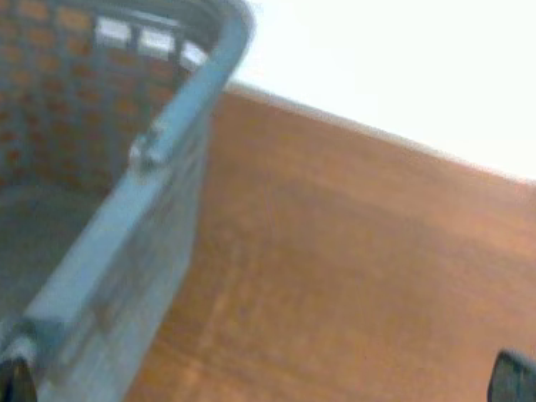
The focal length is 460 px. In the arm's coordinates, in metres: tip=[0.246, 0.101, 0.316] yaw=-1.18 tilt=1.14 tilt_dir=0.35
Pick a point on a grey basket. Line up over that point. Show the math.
Grey basket: pixel (17, 77)
Where the gripper would land: below the picture
Error right in the picture: about -0.213 m
Error up in the picture: about 0.326 m
Picture right, in the arm's axes = (cos(yaw), sin(yaw)) = (cos(-1.18), sin(-1.18)) = (0.381, -0.925)
Picture up, in the arm's axes = (-sin(yaw), cos(yaw)) = (0.925, 0.381)
Move = error right * picture right + error up * picture up = -0.213 * (0.381, -0.925) + 0.326 * (0.925, 0.381) = (0.220, 0.321) m
Goal = tip + move = (0.246, 0.101) + (0.220, 0.321) = (0.466, 0.422) m
Distance to move = sqrt(0.220^2 + 0.321^2) = 0.389 m
Lined up before moving (within 0.02 m)? 0.389 >= 0.02, so no
